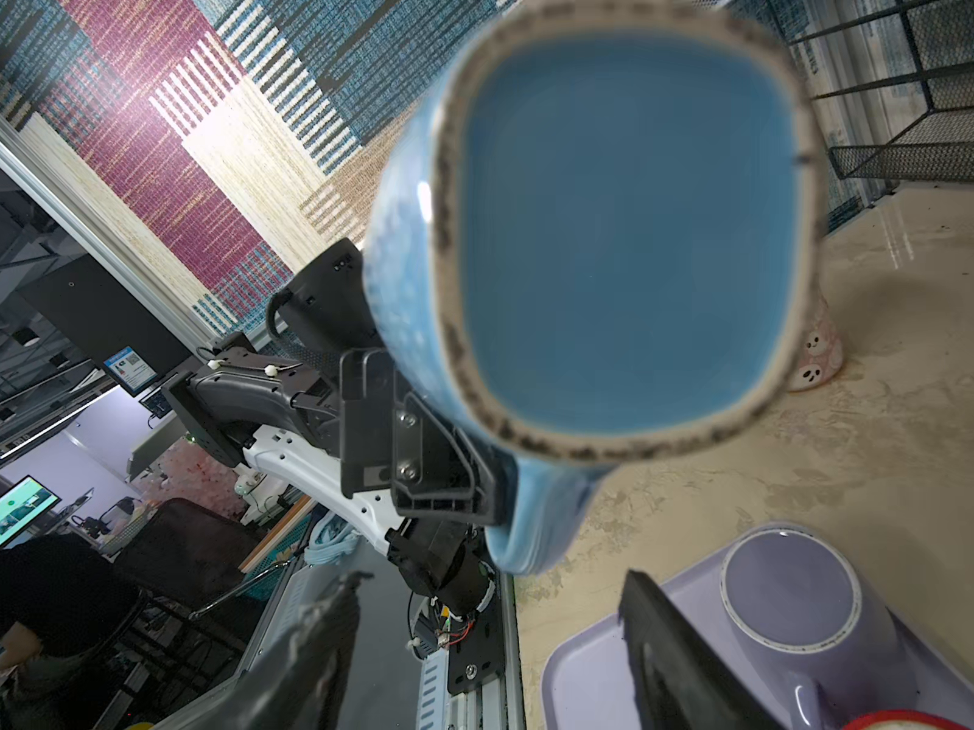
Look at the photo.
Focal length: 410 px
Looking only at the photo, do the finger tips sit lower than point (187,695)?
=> no
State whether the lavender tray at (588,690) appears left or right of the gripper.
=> right
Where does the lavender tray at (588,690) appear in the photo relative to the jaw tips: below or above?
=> below
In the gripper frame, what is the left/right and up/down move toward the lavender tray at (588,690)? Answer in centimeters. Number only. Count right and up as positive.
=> [8.8, -31.5]
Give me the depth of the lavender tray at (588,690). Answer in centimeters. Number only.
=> 35.8
